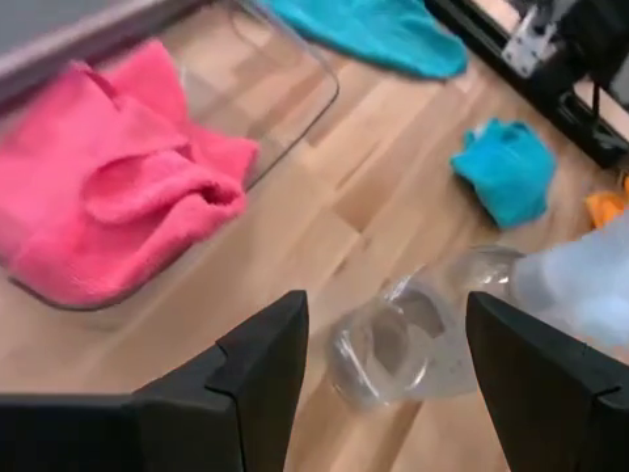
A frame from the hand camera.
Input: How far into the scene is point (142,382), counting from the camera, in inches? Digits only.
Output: 12.2
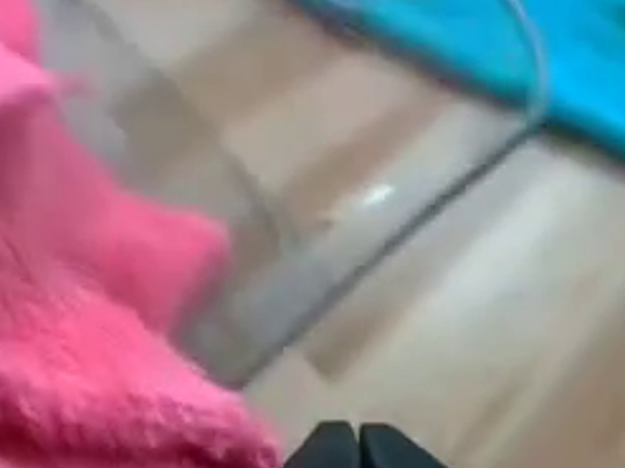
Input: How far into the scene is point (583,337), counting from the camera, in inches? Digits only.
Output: 12.3
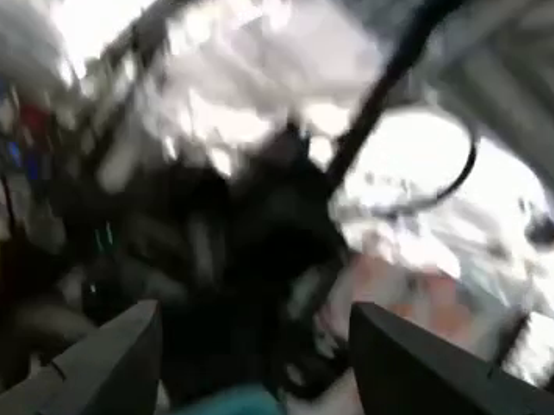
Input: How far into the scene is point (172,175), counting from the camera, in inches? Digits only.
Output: 16.9
